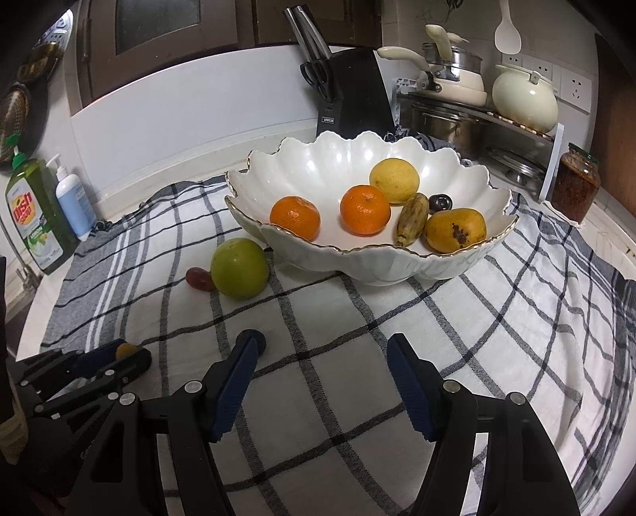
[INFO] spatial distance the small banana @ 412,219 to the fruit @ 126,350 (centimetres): 26.1
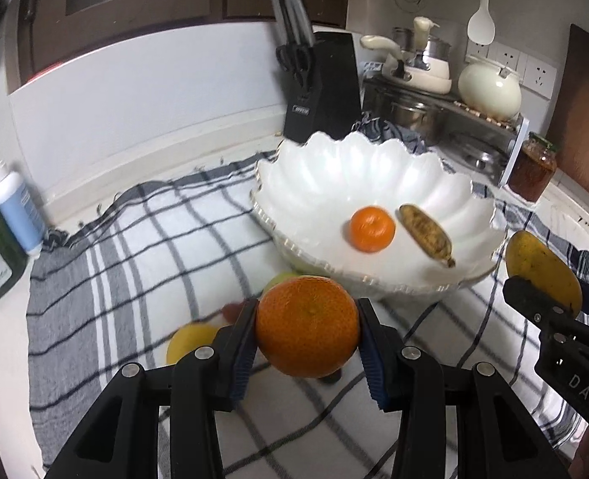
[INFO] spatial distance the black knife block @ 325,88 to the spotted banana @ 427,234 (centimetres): 31.5
